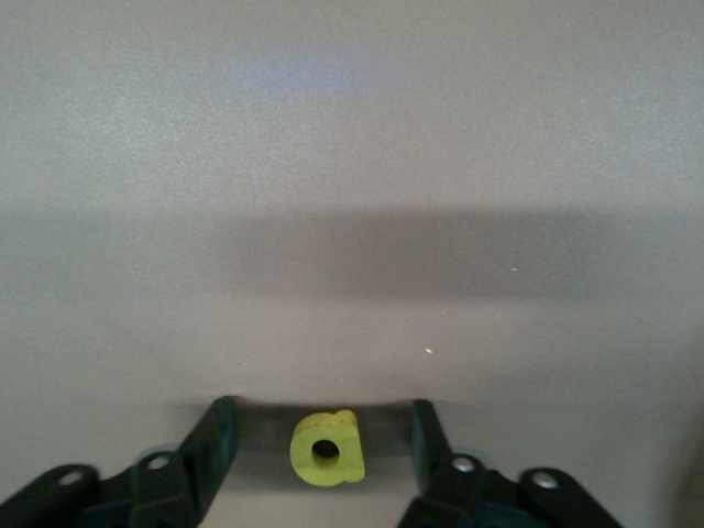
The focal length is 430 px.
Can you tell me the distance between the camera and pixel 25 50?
0.13 m

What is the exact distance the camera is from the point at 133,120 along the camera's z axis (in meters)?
0.14

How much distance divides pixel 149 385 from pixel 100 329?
2.6 centimetres

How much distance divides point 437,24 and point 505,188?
0.181ft

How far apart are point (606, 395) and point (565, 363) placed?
2.0cm

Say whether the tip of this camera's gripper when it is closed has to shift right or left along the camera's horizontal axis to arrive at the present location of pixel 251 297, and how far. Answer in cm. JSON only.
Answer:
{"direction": "left", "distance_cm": 2.5}

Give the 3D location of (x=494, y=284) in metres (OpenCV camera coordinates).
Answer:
(0.047, 0.006, 0.144)

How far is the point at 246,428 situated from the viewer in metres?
0.15

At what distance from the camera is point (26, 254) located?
5.67 inches

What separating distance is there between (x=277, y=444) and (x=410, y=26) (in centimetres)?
14.8

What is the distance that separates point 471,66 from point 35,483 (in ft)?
0.54

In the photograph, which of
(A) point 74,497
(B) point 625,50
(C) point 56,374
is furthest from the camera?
(C) point 56,374

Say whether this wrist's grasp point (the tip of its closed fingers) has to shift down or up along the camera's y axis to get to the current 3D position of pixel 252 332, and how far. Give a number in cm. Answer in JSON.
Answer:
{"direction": "up", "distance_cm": 3.6}

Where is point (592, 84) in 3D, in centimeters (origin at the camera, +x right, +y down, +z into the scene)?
(7.4, -5.7, 13.2)

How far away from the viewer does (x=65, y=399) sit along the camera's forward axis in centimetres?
15.3

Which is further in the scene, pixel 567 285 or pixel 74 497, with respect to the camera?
pixel 567 285

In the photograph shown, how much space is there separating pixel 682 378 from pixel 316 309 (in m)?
0.13

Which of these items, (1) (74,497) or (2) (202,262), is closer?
(1) (74,497)

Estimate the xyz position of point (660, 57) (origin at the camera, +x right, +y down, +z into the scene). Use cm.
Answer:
(9.5, -6.4, 13.1)

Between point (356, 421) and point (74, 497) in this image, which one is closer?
point (74, 497)

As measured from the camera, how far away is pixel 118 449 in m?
0.16

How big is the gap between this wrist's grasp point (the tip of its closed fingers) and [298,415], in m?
0.01

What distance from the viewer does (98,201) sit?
0.461ft

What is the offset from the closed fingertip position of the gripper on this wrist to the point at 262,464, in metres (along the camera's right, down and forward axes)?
(-0.023, 0.014, -0.007)

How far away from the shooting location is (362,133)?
0.445 feet

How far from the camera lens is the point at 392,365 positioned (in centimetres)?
14.9

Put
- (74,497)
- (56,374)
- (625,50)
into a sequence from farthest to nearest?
(56,374)
(625,50)
(74,497)
